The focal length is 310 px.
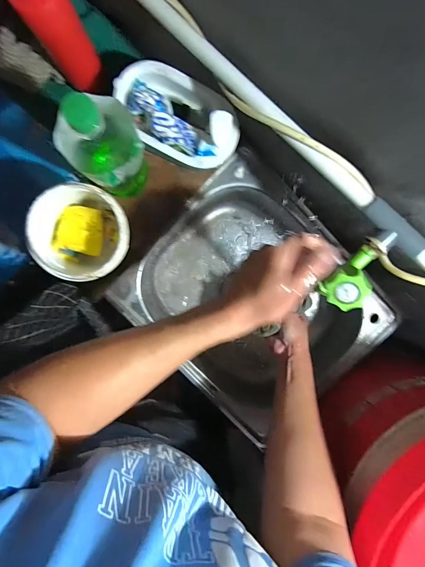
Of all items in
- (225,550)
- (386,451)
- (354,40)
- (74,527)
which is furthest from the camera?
(386,451)

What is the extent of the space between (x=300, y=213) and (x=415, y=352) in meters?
0.496

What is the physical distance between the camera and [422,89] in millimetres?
336

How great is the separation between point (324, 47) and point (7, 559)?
0.571 m

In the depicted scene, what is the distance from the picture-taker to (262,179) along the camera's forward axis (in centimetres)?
58.0

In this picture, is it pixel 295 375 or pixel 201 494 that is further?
pixel 295 375

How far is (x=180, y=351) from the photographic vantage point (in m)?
0.325

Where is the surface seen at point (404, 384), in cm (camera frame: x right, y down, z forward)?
(31.7, 16.6, 50.6)

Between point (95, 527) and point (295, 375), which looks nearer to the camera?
point (95, 527)

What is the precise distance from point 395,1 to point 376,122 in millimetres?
121

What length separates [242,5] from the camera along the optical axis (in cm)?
41.0

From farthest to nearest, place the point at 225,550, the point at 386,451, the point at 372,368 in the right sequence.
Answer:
the point at 372,368
the point at 386,451
the point at 225,550

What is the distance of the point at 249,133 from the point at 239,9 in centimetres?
17.9

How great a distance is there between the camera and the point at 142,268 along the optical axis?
1.937ft

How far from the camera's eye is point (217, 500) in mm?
360

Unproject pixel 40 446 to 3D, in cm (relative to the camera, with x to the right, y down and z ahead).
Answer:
(-13.8, 13.0, 24.5)

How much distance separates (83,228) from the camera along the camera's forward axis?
48.6cm

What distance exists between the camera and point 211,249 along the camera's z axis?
72.3 centimetres

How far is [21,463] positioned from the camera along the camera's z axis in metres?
0.222

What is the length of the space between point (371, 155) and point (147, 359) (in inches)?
14.54

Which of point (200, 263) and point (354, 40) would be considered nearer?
point (354, 40)

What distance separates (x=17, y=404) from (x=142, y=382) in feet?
0.367

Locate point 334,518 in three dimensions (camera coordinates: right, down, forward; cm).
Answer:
(14.1, 27.1, 35.4)
